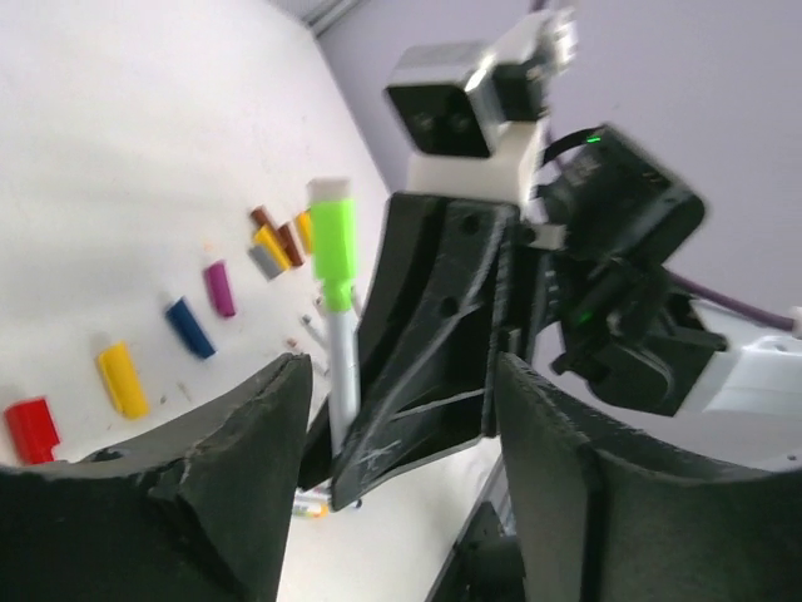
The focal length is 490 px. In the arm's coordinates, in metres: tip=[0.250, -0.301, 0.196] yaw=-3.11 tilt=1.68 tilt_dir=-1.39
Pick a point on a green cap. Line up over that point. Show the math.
Green cap: at (332, 207)
Where the gripper would land: (71, 523)
Offset right in the picture ≈ -0.045 m (as if seen from straight overhead; perspective puts the point's pixel right of the landing spot)
Offset up in the picture ≈ 0.024 m
Picture right, in the arm's axes = (cos(yaw), sin(yaw)) = (cos(-3.11), sin(-3.11)) = (-1.000, -0.032)
Picture up, in the arm's axes = (-sin(yaw), cos(yaw)) = (0.032, -1.000)
Move = offset right × picture right + offset up × picture up = -0.045 × (-1.000, -0.032) + 0.024 × (0.032, -1.000) = (0.046, -0.023) m
Goal = tip + move = (0.250, -0.301) + (0.046, -0.023) = (0.296, -0.324) m
Distance to move = √(0.046² + (-0.023)²) = 0.051 m
Already lined up (within 0.02 m)? 0.051 ≥ 0.02, so no
